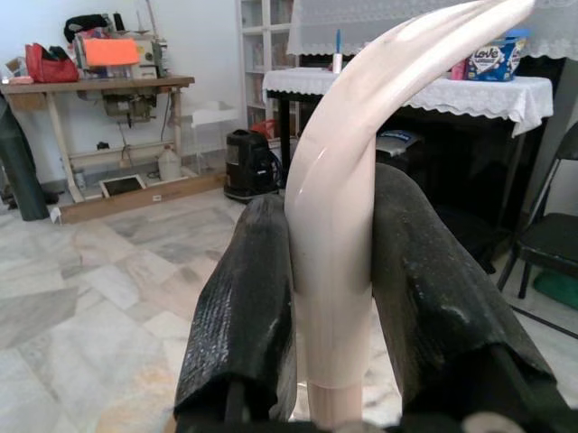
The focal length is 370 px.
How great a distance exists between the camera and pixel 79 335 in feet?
3.85

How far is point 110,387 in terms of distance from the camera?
1.00 m

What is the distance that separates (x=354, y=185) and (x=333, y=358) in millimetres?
50

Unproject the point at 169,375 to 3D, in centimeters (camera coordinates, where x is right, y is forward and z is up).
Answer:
(-34.5, 103.0, -47.5)

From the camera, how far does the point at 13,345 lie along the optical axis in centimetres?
113.4

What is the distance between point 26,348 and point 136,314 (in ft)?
1.06

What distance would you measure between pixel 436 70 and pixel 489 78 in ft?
5.00

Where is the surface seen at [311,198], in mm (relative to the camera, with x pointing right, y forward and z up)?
(4, 75, 2)

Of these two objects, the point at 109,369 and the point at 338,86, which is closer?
the point at 338,86

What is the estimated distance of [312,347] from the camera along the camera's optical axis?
0.09m

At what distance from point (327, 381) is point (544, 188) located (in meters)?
1.25

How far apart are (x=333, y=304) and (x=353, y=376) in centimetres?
3.6

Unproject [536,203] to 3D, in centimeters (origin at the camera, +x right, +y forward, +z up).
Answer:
(74.7, 109.1, 1.9)

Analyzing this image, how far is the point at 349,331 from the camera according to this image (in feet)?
0.30

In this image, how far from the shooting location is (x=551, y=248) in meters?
0.92

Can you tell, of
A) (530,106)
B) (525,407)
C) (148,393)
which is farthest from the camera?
(530,106)

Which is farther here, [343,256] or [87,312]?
[87,312]

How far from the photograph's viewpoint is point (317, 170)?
7.3cm

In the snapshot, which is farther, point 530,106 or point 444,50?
point 530,106

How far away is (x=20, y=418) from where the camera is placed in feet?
3.03

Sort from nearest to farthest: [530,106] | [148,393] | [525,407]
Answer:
1. [525,407]
2. [148,393]
3. [530,106]

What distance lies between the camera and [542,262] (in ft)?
2.98

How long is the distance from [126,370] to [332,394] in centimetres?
113.8
